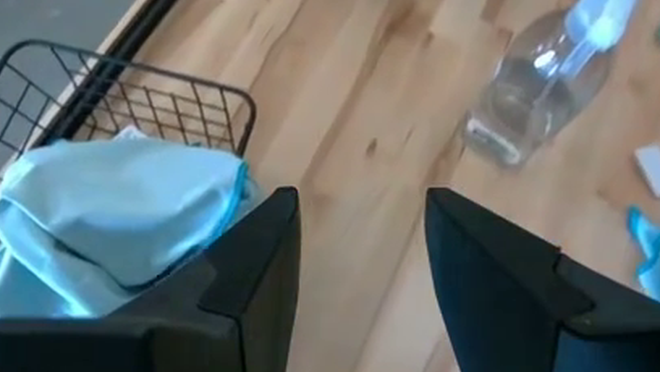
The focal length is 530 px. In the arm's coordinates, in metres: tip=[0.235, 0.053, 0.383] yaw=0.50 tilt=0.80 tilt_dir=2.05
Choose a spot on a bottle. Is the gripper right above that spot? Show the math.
Bottle: at (555, 65)
Spot straight below the gripper: (319, 335)
Offset right in the image ≈ 0.165 m
Offset up in the image ≈ 0.168 m
Image right, in the arm's axes = (cos(yaw), sin(yaw)) = (cos(0.50), sin(0.50)) = (0.878, 0.479)
Image up, in the arm's axes = (-sin(yaw), cos(yaw)) = (-0.479, 0.878)
Move = offset right × image right + offset up × image up = 0.165 × (0.878, 0.479) + 0.168 × (-0.479, 0.878) = (0.064, 0.227) m
New position = tip + move = (0.235, 0.053) + (0.064, 0.227) = (0.299, 0.280) m
Distance to move = √(0.064² + 0.227²) = 0.236 m
Lined up (within 0.02 m)? 0.236 ≥ 0.02, so no
